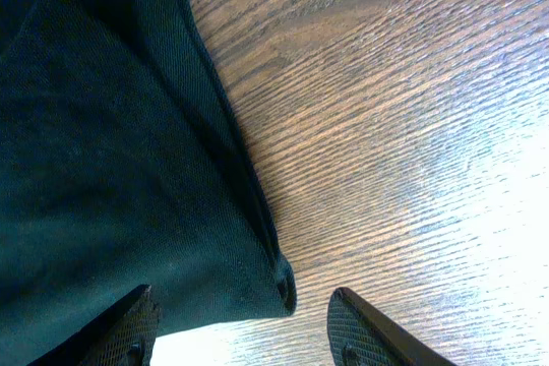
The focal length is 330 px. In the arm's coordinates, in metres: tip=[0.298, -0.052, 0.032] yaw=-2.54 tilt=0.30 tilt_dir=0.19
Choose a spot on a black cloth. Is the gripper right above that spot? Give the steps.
Black cloth: at (93, 198)
Spot straight below the gripper: (270, 239)
Gap right in the picture ≈ -0.083 m
Gap up in the picture ≈ 0.008 m
Picture right, in the arm's axes = (cos(yaw), sin(yaw)) = (cos(-2.54), sin(-2.54)) = (-0.824, -0.566)
Picture up, in the arm's axes = (-sin(yaw), cos(yaw)) = (0.566, -0.824)
Move = gap right · picture right + gap up · picture up = -0.083 · (-0.824, -0.566) + 0.008 · (0.566, -0.824) = (0.073, 0.040) m
New position = tip + move = (0.298, -0.052) + (0.073, 0.040) = (0.371, -0.012) m
Distance to move = √(0.073² + 0.040²) = 0.083 m
Lined up (within 0.02 m)? 0.083 ≥ 0.02, so no
